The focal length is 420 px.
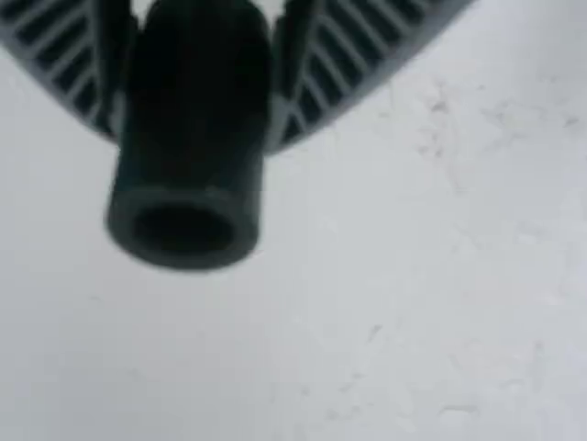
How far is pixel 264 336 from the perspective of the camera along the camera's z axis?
254 mm

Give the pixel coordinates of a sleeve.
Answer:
(188, 203)

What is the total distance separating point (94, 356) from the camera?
0.253 m

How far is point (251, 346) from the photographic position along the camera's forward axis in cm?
25.3

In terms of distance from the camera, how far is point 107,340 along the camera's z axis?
10.03 inches

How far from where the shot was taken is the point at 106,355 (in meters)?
0.253

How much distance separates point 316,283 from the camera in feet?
0.852

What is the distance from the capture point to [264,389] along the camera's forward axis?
0.819 ft
